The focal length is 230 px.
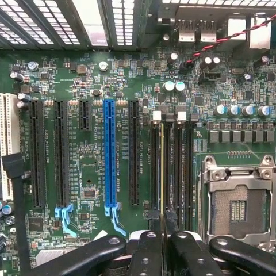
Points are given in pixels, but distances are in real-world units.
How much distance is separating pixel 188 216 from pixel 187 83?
11.8 cm

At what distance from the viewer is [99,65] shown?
0.633 ft

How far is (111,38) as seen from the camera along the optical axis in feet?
0.556

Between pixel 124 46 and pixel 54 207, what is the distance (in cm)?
15.0

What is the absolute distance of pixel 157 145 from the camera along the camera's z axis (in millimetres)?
196

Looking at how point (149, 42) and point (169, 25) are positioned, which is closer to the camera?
point (169, 25)

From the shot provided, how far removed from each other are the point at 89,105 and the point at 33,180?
3.06 inches

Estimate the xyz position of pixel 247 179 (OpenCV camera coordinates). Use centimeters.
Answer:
(9.8, 3.7, 19.8)

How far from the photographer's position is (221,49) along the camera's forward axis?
19.3cm

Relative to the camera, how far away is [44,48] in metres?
0.187

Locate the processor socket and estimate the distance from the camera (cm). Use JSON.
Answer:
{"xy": [240, 210], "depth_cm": 20.3}

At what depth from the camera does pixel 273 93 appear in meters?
0.201

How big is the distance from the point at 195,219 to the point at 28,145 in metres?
0.161

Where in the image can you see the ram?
(163, 166)

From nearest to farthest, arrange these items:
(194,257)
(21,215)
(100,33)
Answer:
1. (194,257)
2. (100,33)
3. (21,215)

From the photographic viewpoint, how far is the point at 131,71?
19.6 cm

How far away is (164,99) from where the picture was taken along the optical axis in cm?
19.7

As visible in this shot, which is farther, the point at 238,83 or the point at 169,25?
the point at 238,83

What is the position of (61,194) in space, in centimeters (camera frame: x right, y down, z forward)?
(-6.4, 4.7, 19.1)
